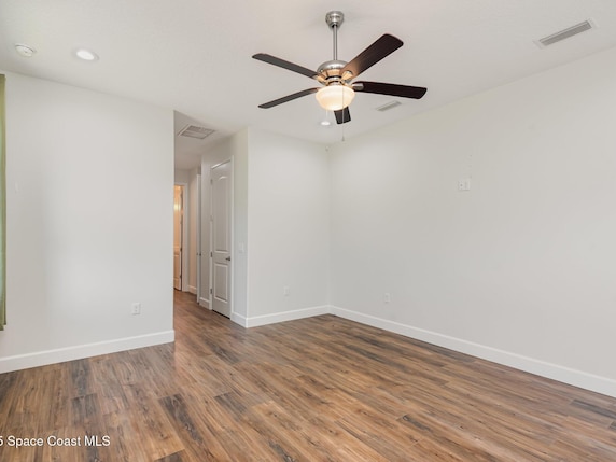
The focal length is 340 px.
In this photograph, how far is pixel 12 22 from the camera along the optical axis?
7.58 ft

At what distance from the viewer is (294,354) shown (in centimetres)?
352

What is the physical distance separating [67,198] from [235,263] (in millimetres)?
2192

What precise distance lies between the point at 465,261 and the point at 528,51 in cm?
200

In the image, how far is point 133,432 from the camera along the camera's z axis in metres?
2.12

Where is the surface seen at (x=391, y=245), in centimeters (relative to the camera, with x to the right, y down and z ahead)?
(110, 19, 441)

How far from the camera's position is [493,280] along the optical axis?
338cm

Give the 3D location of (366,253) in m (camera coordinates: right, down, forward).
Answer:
(0.83, 0.32, 4.76)

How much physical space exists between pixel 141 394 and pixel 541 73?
4362 millimetres

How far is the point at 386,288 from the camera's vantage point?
4460mm

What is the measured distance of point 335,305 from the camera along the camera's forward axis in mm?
5265

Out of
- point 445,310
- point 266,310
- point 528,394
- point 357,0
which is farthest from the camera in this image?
point 266,310

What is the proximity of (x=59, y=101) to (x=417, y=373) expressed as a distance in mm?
4272

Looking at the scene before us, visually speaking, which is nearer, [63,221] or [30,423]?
[30,423]

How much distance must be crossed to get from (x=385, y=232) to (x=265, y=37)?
283 centimetres

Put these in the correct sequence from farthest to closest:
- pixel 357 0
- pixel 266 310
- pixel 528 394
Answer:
pixel 266 310
pixel 528 394
pixel 357 0

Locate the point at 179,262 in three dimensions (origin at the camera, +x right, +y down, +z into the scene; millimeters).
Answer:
(-2914, 710, 7602)

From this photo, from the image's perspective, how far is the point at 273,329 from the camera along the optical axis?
4.46m

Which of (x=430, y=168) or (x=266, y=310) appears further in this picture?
(x=266, y=310)

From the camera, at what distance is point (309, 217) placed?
5.16m

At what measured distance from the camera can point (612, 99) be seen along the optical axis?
2.68 metres

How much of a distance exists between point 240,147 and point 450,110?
2.73 m
